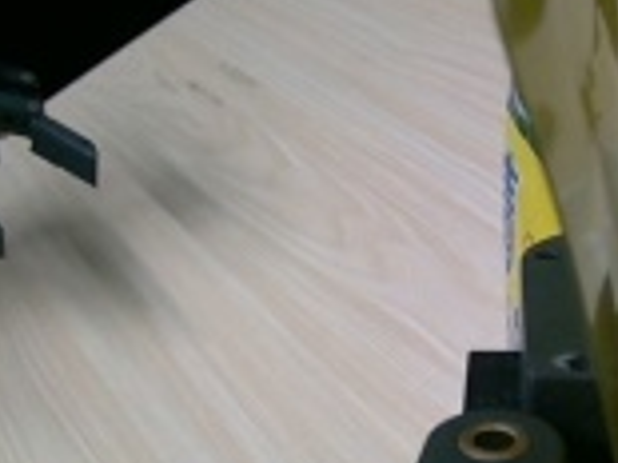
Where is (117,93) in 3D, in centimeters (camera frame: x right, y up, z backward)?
(-13.4, 10.1, -68.2)

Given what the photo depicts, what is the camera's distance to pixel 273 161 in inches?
21.05

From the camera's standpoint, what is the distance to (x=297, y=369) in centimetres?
41.1

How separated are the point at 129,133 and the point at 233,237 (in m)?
0.17

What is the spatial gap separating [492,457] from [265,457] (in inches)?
12.96

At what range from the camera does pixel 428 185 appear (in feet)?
1.50

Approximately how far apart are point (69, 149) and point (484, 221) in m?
0.21

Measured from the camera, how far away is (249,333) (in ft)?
1.45

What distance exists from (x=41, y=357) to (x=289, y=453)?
0.595ft

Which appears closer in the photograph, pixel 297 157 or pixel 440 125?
pixel 440 125

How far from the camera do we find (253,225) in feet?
1.65

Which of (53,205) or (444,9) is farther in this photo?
(53,205)

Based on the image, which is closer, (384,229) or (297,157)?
(384,229)

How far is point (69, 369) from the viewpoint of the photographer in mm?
487

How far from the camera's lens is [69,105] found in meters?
0.70

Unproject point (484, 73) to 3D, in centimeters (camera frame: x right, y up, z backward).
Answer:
(10.3, 9.2, -49.9)

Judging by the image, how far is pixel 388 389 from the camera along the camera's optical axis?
0.38 m
